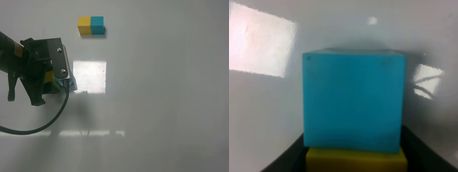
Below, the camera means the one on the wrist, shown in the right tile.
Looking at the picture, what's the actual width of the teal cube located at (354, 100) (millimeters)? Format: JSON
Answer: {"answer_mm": 44}
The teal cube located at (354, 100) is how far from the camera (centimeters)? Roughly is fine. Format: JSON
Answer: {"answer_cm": 8}
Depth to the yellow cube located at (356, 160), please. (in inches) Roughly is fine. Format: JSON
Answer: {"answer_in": 3}
